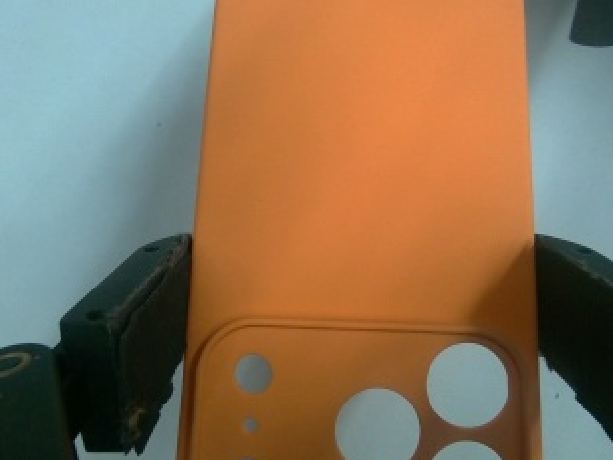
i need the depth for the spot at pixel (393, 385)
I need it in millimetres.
about 78 mm
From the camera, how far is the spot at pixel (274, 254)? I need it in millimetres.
about 83 mm
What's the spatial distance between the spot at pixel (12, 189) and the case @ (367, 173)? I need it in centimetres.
about 14.3 cm
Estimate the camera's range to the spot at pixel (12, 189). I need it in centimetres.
about 16.2 cm
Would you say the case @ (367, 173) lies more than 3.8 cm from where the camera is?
yes
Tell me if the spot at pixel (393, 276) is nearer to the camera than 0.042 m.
no
